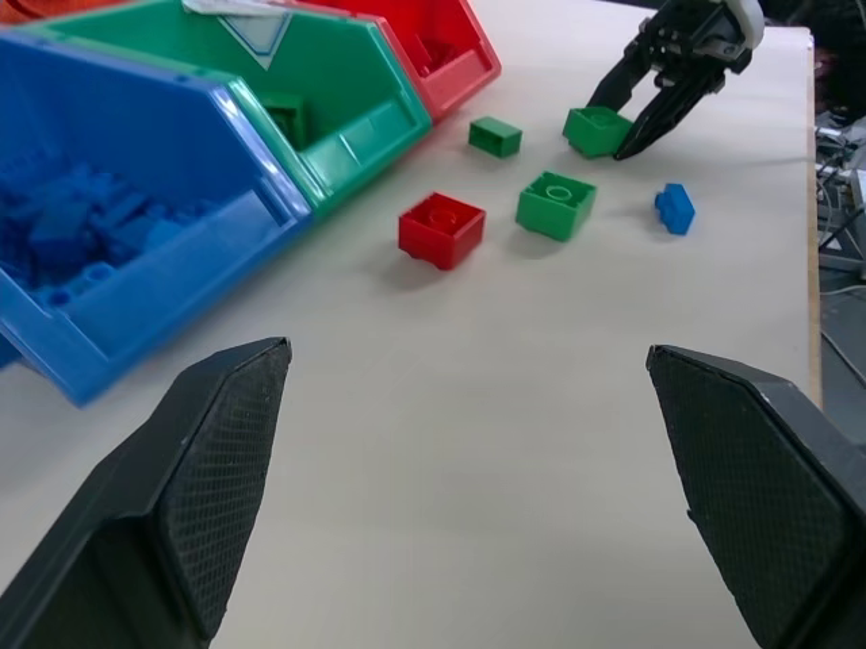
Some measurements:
the red block @ (443, 229) depth:
24.5 centimetres
the green brick @ (597, 131) depth:
33.1 centimetres
the green block @ (555, 206) depth:
25.8 centimetres
the blue block @ (674, 206) depth:
27.7 centimetres
the red block @ (443, 229) width, estimated:
3.7 centimetres
